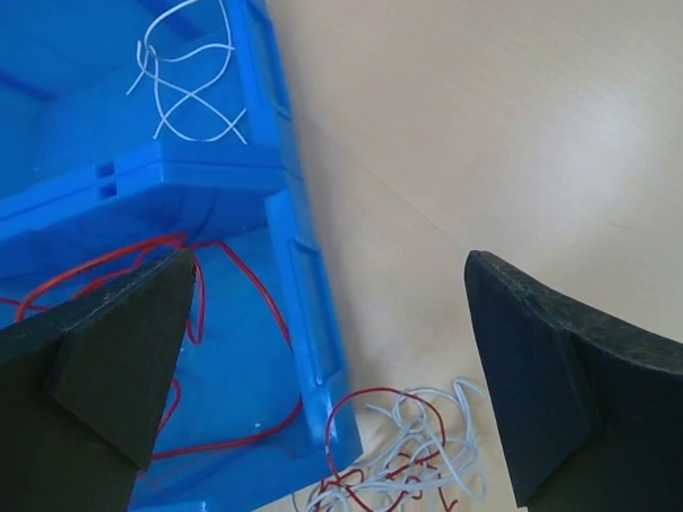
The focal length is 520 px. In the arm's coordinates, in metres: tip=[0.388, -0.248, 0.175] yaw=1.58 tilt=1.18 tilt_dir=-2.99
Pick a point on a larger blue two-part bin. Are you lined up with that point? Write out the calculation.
Larger blue two-part bin: pixel (7, 140)
Where the gripper would land, going straight down: (428, 299)
Error right in the picture ~ -0.298 m
Error up in the picture ~ 0.121 m
Picture right, in the arm's axes = (cos(yaw), sin(yaw)) = (cos(1.58), sin(1.58)) = (-0.009, 1.000)
Picture up, in the arm's axes = (-sin(yaw), cos(yaw)) = (-1.000, -0.009)
Move = error right * picture right + error up * picture up = -0.298 * (-0.009, 1.000) + 0.121 * (-1.000, -0.009) = (-0.118, -0.299) m
Target = tip + move = (0.388, -0.248) + (-0.118, -0.299) = (0.270, -0.547) m
Distance to move = sqrt((-0.118)**2 + (-0.299)**2) = 0.321 m
Lined up (within 0.02 m)? 0.321 >= 0.02, so no
